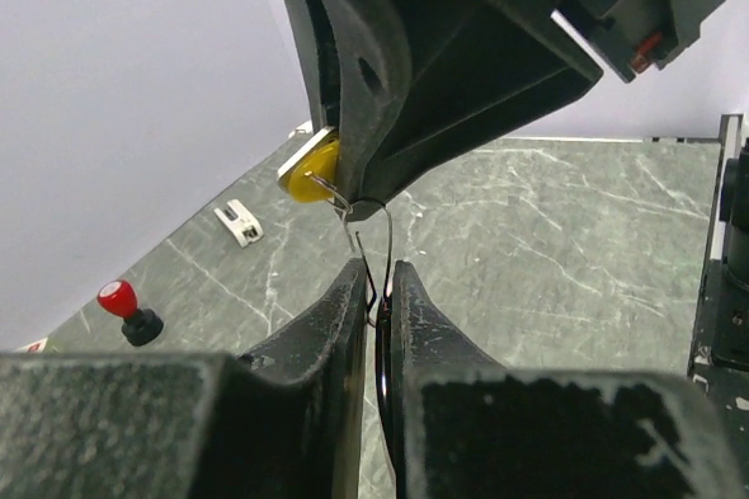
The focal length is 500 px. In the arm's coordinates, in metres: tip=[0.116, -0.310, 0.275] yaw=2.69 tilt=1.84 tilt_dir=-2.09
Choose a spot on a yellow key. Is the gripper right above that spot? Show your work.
Yellow key: at (314, 179)
Spot straight below the gripper: (409, 276)
Gap right in the picture ≈ -0.015 m
Gap up in the picture ≈ -0.004 m
Picture right, in the arm's axes = (cos(yaw), sin(yaw)) = (cos(2.69), sin(2.69)) = (-0.900, 0.436)
Picture up, in the arm's axes = (-sin(yaw), cos(yaw)) = (-0.436, -0.900)
Move = gap right · picture right + gap up · picture up = -0.015 · (-0.900, 0.436) + (-0.004) · (-0.436, -0.900) = (0.015, -0.003) m
Target = tip + move = (0.116, -0.310) + (0.015, -0.003) = (0.131, -0.313) m
Length of the move = √(0.015² + (-0.003)²) = 0.015 m
Lined up (within 0.02 m)? 0.015 < 0.02, so yes
